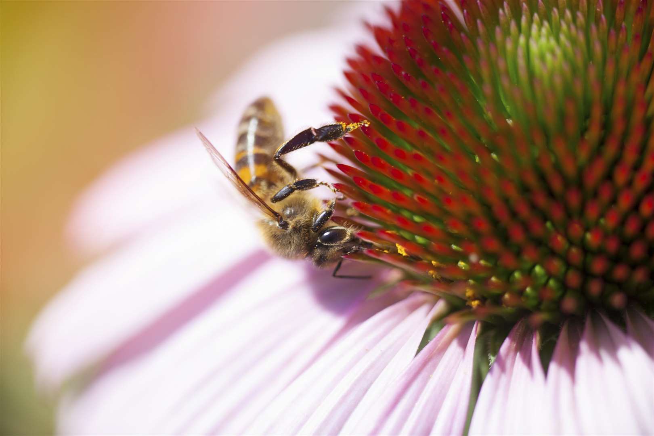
| the honeybee observed depth (m) | 0.066 |
